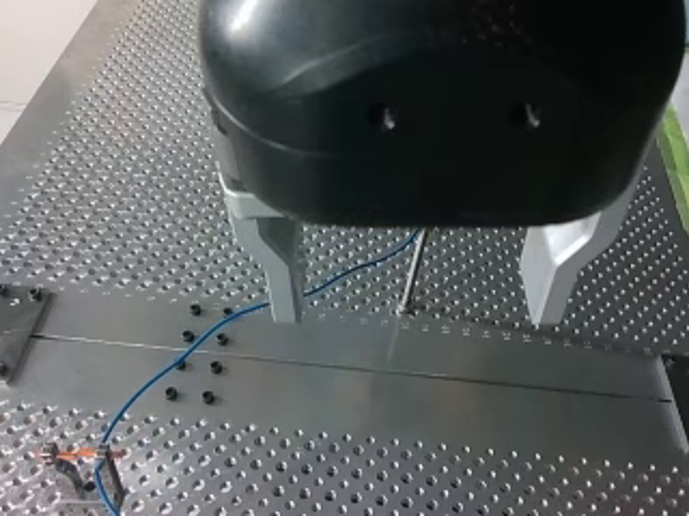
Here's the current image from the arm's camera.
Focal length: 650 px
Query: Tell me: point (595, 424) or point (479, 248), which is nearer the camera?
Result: point (595, 424)
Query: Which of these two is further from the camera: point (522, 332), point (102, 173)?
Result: point (102, 173)
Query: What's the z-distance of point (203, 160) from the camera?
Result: 0.760 m
